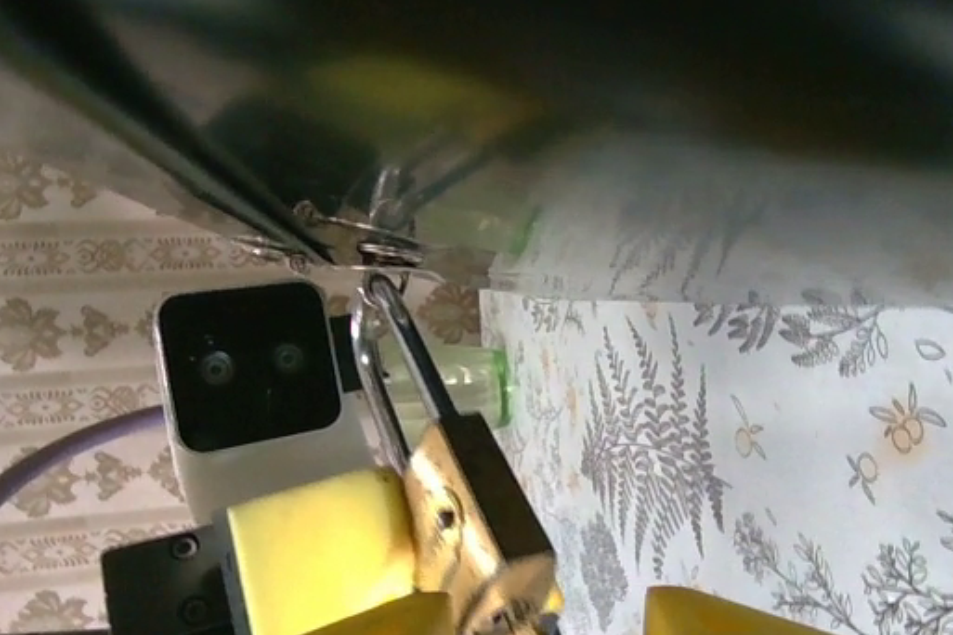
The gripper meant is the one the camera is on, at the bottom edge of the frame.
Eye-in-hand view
<question>Move the end effector until it points at the padlock at (483,548) — how far in each direction, sideways and vertical? (in millimetres) A rough figure will do. Format: JSON Use signs: + is right and up.</question>
<answer>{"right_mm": -8, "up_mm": 11}</answer>
